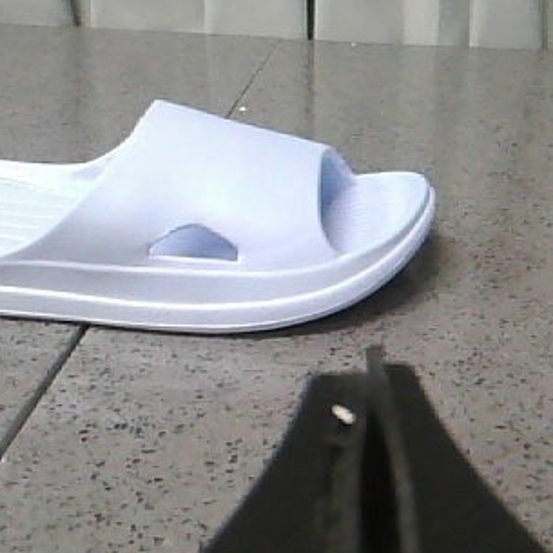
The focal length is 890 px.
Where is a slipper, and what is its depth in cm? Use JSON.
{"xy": [136, 243], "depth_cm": 31.1}
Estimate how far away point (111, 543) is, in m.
0.226
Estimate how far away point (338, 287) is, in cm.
31.6
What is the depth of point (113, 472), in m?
0.249
